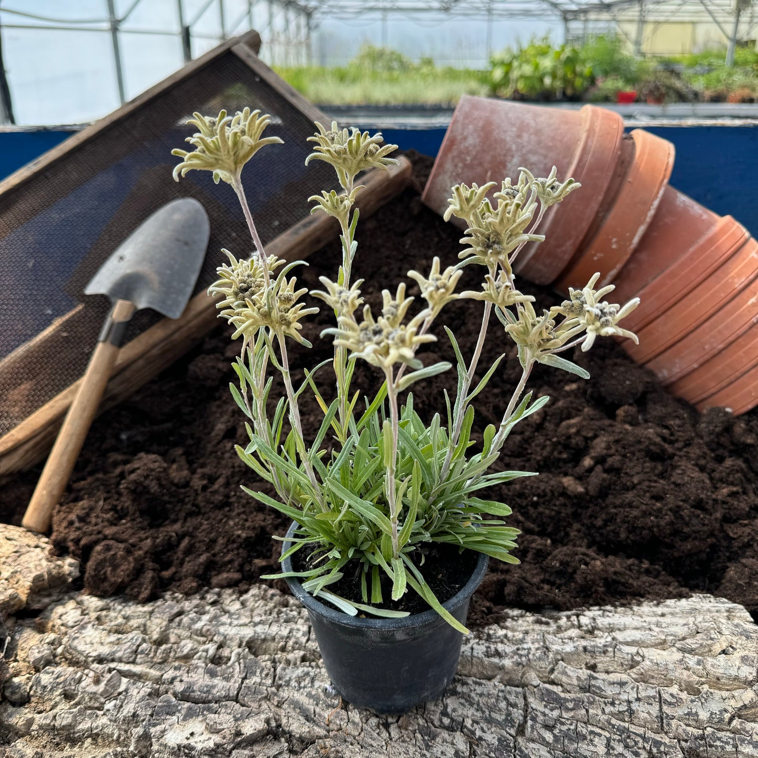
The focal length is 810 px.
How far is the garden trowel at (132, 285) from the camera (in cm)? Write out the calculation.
Opposite edges: (210, 224), (23, 524)
Real span: about 28.1 cm
Apparent span = sqrt((210 - 23)^2 + (524 - 224)^2) = 354 px
Depth = focal length * real span / apparent span = 810 * 28.1 / 354 = 64.3 cm
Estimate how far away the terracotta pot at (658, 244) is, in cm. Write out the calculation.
Opposite edges: (687, 196), (619, 303)
Real span: about 10.5 cm
Apparent span = sqrt((687 - 619)^2 + (303 - 196)^2) = 127 px
Depth = focal length * real span / apparent span = 810 * 10.5 / 127 = 67.0 cm
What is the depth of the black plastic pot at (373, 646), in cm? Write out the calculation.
Opposite edges: (284, 579), (483, 579)
Real span: about 11.2 cm
Apparent span = 483 - 284 = 199 px
Depth = focal length * real span / apparent span = 810 * 11.2 / 199 = 45.6 cm
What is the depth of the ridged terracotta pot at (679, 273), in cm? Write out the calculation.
Opposite edges: (624, 327), (740, 224)
Real span: about 12.4 cm
Apparent span = sqrt((740 - 624)^2 + (327 - 224)^2) = 155 px
Depth = focal length * real span / apparent span = 810 * 12.4 / 155 = 64.8 cm
